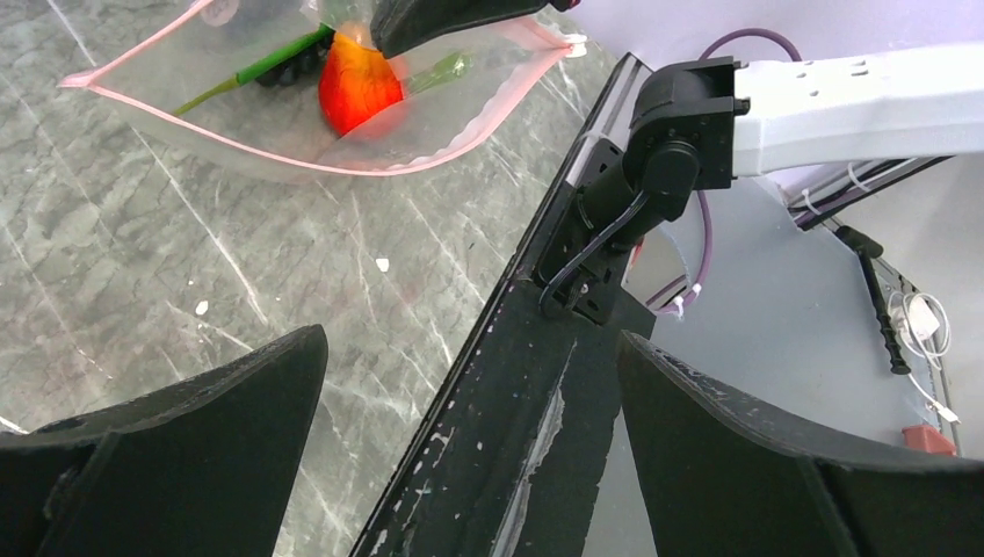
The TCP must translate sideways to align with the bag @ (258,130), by 14.7 cm to the left.
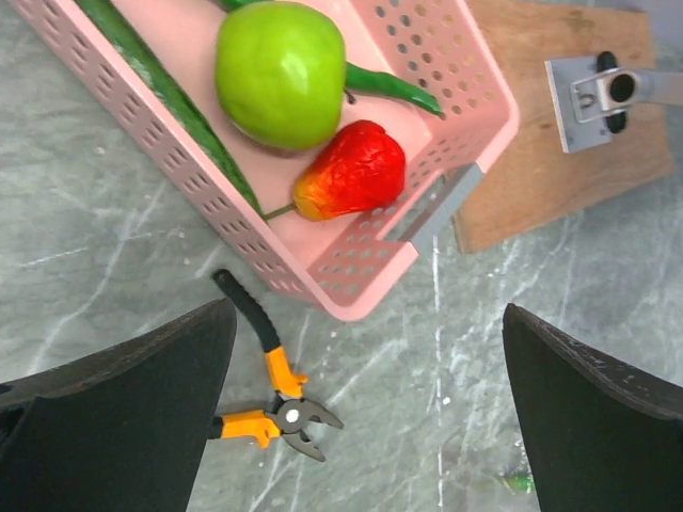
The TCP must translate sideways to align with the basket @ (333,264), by 2.9 cm to the left.
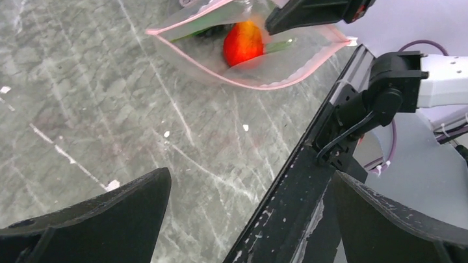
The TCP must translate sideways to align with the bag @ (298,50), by 4.6 cm to the right.
